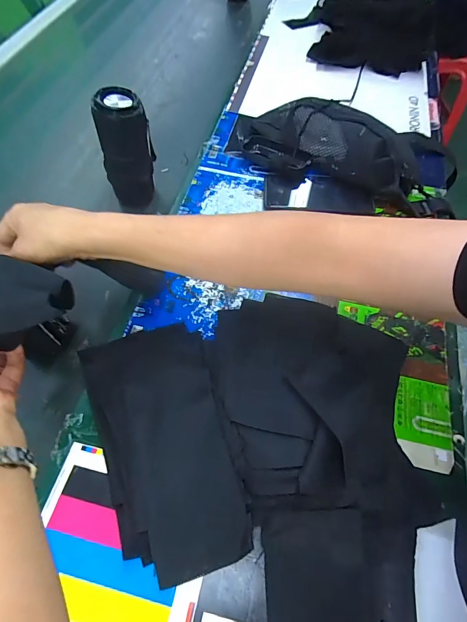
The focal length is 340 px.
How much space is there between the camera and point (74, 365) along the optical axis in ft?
1.302

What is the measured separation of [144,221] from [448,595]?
367mm

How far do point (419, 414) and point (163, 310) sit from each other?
0.308 meters

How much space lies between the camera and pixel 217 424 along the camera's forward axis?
324mm

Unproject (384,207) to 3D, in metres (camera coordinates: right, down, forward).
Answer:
(0.222, -0.152, 0.502)

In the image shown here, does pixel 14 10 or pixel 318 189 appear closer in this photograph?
pixel 318 189

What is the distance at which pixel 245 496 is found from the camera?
298 millimetres

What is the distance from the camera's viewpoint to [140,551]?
11.23 inches

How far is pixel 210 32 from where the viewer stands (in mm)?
769

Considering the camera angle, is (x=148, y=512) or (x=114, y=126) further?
(x=114, y=126)

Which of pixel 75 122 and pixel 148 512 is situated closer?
pixel 148 512

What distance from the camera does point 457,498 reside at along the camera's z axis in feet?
1.046

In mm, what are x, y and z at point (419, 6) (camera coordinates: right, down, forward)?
(348, -572, 640)

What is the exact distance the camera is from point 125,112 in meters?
0.403

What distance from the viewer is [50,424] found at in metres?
0.368

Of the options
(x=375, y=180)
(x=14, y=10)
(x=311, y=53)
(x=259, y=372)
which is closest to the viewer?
(x=259, y=372)

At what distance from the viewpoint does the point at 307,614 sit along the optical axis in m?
0.270

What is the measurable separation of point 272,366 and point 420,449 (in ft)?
0.553

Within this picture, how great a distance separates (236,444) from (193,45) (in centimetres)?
83.5

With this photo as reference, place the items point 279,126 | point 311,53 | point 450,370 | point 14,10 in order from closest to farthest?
point 450,370 → point 279,126 → point 311,53 → point 14,10

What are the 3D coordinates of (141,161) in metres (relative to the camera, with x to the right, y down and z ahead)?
(-0.122, -0.199, 0.454)

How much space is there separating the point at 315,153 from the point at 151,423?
455 millimetres

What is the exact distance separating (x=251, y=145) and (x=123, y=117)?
0.218 metres
